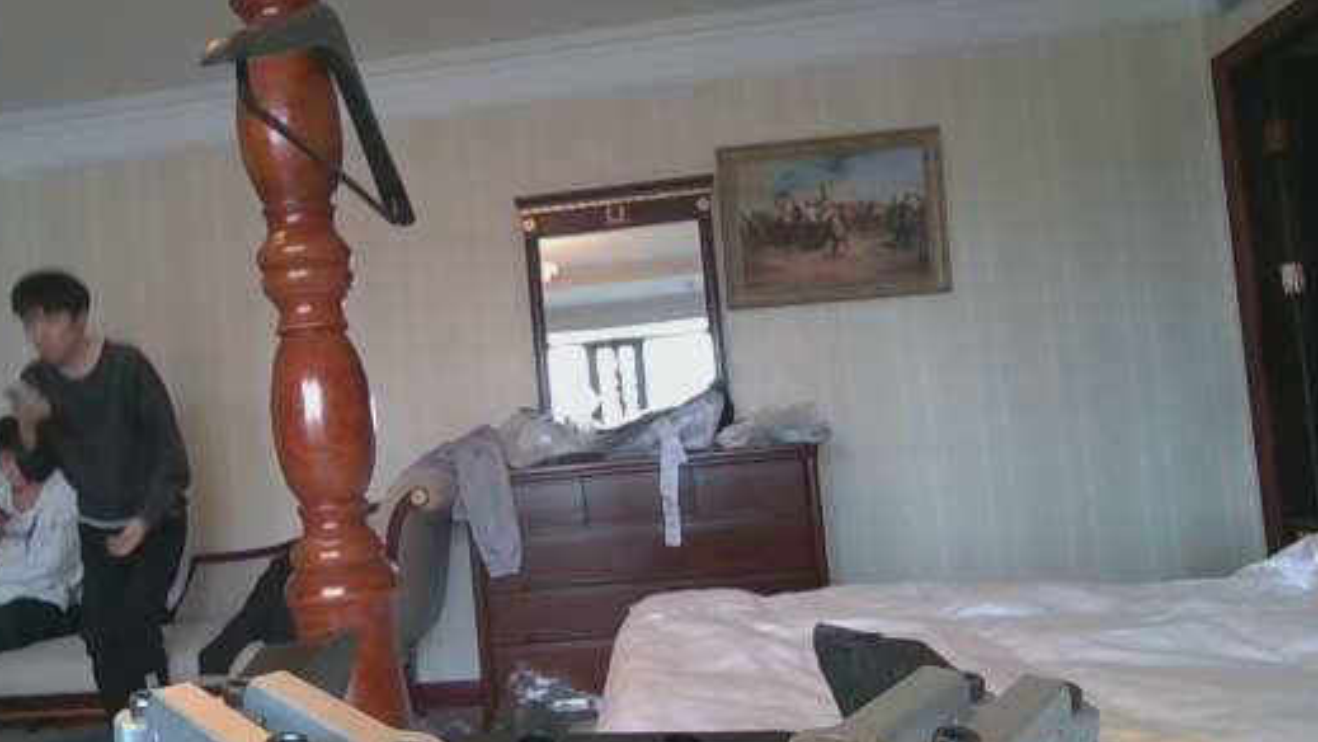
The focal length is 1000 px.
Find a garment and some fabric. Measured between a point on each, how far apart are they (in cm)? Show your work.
Garment: pixel (128, 588), depth ≈ 302.5 cm
Fabric: pixel (115, 430), depth ≈ 301.2 cm
Difference in the image plane ≈ 48.0 cm
Depth difference = 302.5 - 301.2 = 1.3 cm
Straight-line distance = √(difference in the image plane² + depth difference²) = √(48.0² + 1.3²) = 48.0 cm
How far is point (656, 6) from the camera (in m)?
3.624
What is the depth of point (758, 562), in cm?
324.4
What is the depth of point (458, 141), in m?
3.910
